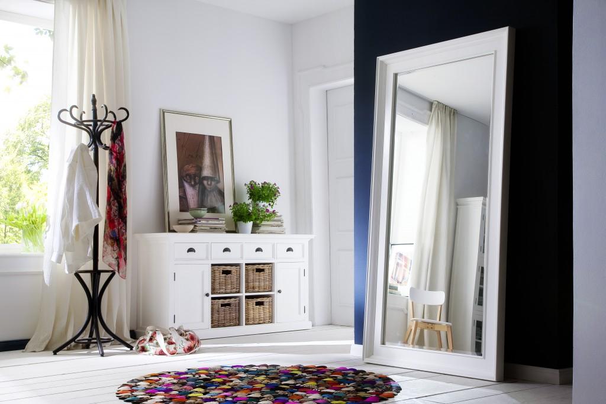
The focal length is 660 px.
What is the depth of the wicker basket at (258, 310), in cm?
562.9
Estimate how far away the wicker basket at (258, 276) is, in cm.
564.5
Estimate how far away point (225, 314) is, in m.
5.418
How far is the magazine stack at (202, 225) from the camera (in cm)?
548.0
